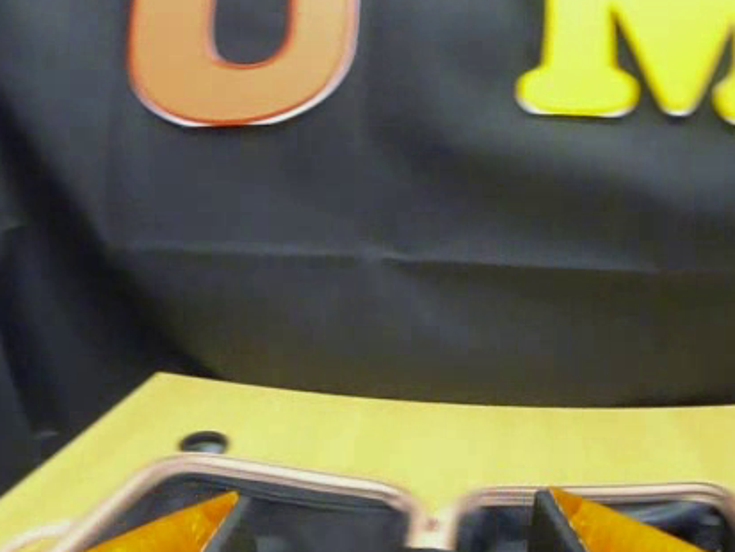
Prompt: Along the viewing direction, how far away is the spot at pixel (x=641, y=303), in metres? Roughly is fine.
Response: 0.51 m

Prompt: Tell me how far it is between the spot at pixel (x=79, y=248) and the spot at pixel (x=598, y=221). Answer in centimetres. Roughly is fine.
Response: 59 cm

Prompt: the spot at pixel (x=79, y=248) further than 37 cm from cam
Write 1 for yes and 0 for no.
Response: 1

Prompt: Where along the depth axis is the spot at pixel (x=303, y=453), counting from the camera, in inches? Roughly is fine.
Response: 20 in

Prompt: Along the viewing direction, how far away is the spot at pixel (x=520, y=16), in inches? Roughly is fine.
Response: 18 in

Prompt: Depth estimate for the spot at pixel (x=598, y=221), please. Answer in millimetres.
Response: 497 mm

